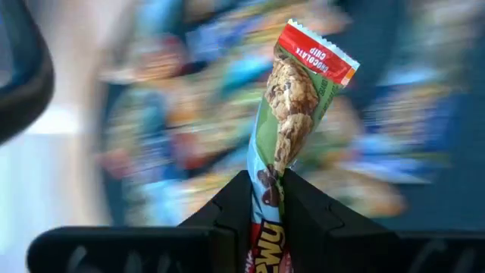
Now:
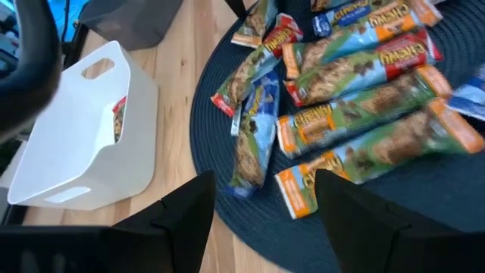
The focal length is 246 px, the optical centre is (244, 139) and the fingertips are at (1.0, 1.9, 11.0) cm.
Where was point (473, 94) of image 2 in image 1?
[375, 144]
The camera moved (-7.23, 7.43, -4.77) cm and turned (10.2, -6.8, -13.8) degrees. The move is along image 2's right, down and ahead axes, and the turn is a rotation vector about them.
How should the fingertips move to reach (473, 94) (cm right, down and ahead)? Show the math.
In image 1: (375, 144)
Lens distortion: small
Without the rotation = (375, 144) rotated by (-10.2, 6.8, 13.8) degrees = (409, 229)
Parallax in y = 229 − 94 = 135 px
Pixels from centre = 229 − 139 = 90 px
Depth = (focal length × move down − pixels from centre × move ahead) / parallax = (246 × 7.43 − 90 × (-4.77)) / 135 = (1827.78 − (-429.3)) / 135 = 2257.08 / 135 = 16.7 cm
Right of the camera ≈ 15.8 cm
Down from the camera ≈ -3.1 cm
From the fingertips = (right, down, depth) − fingertips = (15.8, -3.1, 16.7) − (1.0, 1.9, 11.0) = (14.8, -5.0, 5.7) cm
Between the fingers? no
